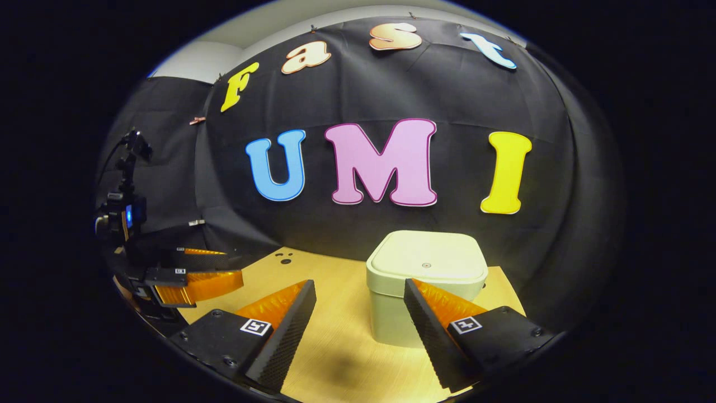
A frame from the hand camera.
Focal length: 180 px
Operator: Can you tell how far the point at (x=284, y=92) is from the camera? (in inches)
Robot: 20.7
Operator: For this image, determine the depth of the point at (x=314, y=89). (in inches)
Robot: 19.8
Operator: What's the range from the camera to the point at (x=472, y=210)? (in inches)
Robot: 18.9
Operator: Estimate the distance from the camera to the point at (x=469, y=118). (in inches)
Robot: 15.0
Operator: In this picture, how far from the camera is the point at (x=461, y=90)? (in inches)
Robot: 14.0
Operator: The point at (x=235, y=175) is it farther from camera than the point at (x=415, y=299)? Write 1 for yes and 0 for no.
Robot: 1
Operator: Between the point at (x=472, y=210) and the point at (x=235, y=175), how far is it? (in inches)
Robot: 40.0
